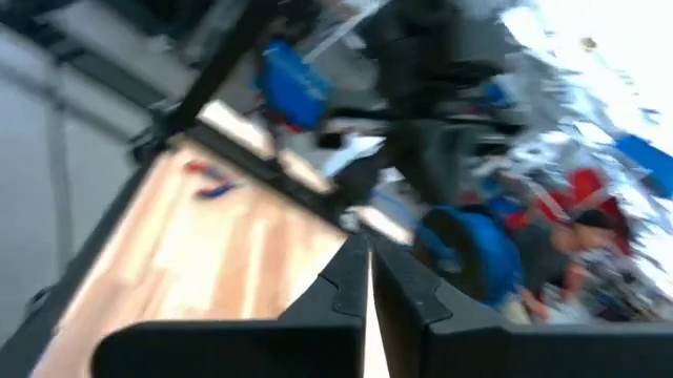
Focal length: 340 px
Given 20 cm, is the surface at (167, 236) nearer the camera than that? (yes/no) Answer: no
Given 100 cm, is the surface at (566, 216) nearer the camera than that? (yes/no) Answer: no
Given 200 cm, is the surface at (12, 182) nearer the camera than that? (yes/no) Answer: yes
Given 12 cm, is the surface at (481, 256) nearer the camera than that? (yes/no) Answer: no
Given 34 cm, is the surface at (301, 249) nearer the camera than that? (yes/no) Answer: no
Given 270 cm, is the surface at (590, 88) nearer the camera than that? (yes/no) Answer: no
